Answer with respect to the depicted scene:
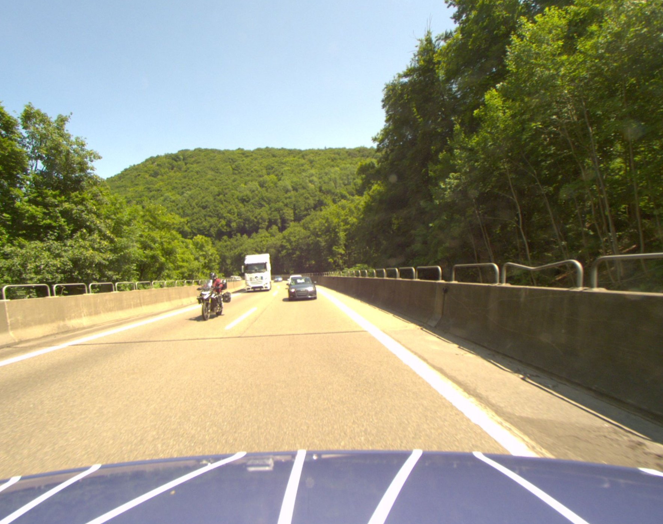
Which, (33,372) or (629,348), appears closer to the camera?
(629,348)

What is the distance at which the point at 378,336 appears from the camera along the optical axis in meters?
9.25

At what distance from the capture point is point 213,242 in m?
52.8

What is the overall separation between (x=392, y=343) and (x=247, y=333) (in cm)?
420

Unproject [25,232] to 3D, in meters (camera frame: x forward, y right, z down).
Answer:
(18.71, -17.98, -1.74)

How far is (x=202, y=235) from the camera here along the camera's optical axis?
51.4m

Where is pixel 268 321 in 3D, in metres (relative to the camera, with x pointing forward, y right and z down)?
(12.26, -2.35, 2.18)

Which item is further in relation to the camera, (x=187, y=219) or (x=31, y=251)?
(x=187, y=219)

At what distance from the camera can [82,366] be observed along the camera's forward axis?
21.1ft

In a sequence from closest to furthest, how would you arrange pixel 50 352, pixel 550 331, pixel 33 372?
1. pixel 550 331
2. pixel 33 372
3. pixel 50 352

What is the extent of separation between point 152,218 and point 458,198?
91.2 ft

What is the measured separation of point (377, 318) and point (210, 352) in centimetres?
678

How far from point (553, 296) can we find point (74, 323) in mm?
30630

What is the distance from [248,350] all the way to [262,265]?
30.4m

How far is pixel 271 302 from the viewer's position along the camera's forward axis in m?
20.9

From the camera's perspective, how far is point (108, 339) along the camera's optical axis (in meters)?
9.53

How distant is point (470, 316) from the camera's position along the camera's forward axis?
7.25m

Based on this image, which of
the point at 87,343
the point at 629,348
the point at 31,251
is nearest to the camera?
the point at 629,348

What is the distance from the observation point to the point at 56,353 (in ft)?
25.7

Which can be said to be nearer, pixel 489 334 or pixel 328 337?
pixel 489 334

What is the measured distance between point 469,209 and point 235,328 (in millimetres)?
27194

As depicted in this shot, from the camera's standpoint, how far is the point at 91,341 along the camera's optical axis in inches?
369

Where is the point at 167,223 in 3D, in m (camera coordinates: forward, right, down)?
(30.68, -15.24, -3.53)
